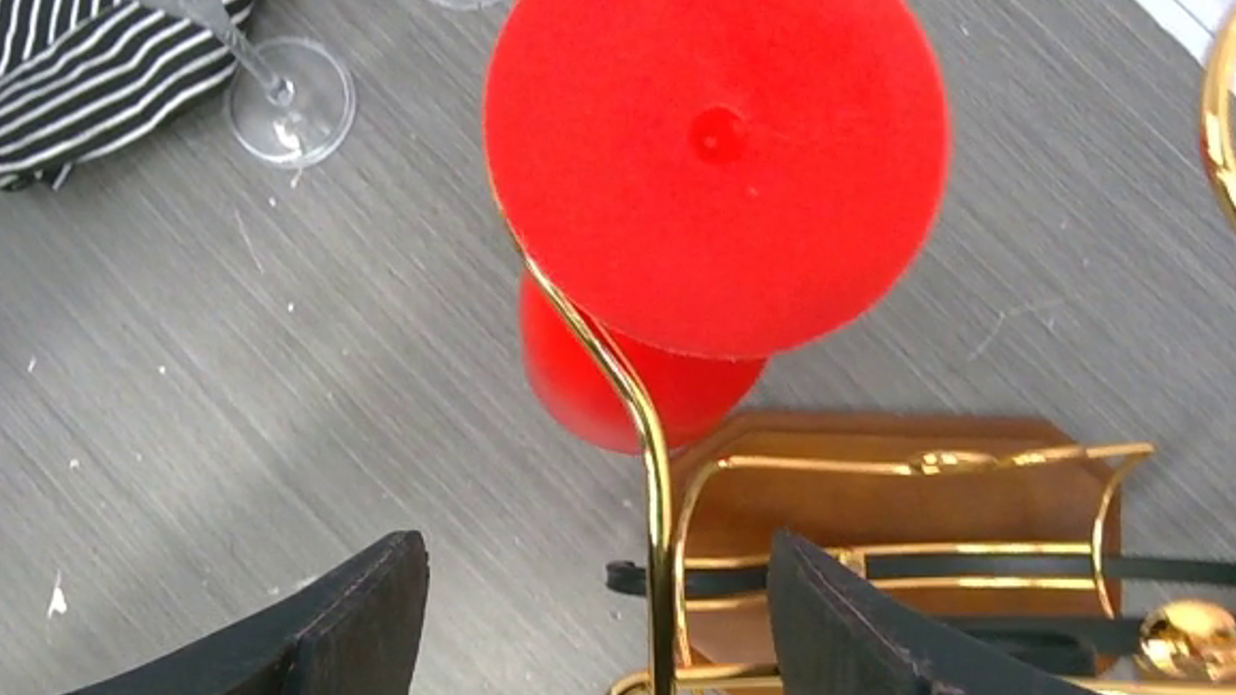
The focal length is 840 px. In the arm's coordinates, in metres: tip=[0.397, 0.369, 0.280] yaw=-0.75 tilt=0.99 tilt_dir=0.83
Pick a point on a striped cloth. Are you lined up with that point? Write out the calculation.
Striped cloth: at (54, 71)
Where the gripper would land if lowered straight down: (611, 550)
Offset right in the image ≈ -0.272 m
Offset up in the image ≈ 0.233 m
Image right, in the arm's axes = (cos(yaw), sin(yaw)) = (cos(-0.75), sin(-0.75)) = (0.732, -0.682)
Image up, in the arm's axes = (-sin(yaw), cos(yaw)) = (0.682, 0.732)
Move = offset right × image right + offset up × image up = -0.272 × (0.732, -0.682) + 0.233 × (0.682, 0.732) = (-0.040, 0.356) m
Target = tip + move = (0.397, 0.369) + (-0.040, 0.356) = (0.357, 0.725) m
Distance to move = √((-0.040)² + 0.356²) = 0.358 m
Lined up (within 0.02 m)? 0.358 ≥ 0.02, so no
